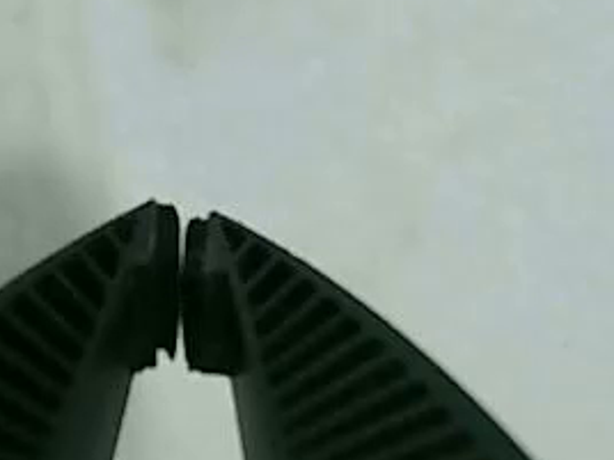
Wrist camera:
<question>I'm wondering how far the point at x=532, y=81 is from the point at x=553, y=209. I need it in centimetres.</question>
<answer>2.1cm</answer>
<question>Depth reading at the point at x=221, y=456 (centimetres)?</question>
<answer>15.4cm</answer>
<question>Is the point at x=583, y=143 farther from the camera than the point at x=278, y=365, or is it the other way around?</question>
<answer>the point at x=583, y=143</answer>
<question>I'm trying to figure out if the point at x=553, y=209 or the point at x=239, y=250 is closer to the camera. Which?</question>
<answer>the point at x=239, y=250</answer>
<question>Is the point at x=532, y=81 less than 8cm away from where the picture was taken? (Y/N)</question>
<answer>N</answer>
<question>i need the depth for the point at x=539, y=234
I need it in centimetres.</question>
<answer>17.0cm</answer>
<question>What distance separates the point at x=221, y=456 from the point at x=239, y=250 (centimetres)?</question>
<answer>4.5cm</answer>
